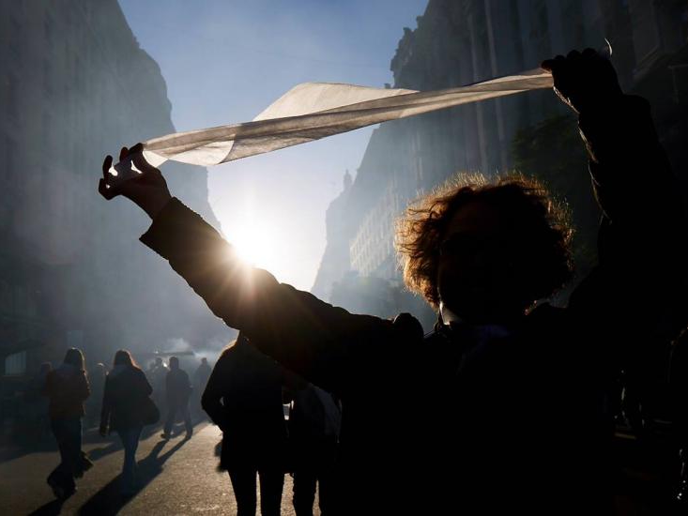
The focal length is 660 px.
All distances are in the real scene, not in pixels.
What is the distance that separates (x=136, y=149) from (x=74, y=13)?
44.2 metres

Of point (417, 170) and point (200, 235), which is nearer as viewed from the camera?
point (200, 235)

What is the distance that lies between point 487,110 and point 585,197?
15.3 m

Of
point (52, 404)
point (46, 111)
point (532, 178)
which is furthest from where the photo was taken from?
point (46, 111)

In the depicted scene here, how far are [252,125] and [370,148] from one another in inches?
3121

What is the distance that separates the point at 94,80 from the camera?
4483cm

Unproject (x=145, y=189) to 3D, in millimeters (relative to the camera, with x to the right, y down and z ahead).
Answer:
(-450, -157, 1486)

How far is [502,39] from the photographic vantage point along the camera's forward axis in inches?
1273

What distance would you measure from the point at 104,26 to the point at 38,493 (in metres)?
46.1

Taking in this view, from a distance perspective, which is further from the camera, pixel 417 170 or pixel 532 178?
pixel 417 170

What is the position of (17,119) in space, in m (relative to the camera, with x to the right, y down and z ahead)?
(-15.03, -6.38, 29.76)

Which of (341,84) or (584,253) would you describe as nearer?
(341,84)

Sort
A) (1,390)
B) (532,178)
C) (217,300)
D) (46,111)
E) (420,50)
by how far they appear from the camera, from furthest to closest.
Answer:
(420,50)
(46,111)
(1,390)
(532,178)
(217,300)

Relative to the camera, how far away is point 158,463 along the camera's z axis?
10933 millimetres

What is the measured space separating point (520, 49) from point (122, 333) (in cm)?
3316

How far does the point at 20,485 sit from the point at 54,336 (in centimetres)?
2684

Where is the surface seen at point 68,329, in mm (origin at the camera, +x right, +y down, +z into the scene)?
(-15020, 3920, 35474)

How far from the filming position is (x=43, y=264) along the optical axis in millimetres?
31857

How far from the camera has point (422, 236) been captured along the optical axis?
1.90 m

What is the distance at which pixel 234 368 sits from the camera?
5.16 m

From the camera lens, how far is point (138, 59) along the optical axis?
57.6 m

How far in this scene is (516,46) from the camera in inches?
1221

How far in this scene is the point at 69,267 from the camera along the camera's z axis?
3658cm
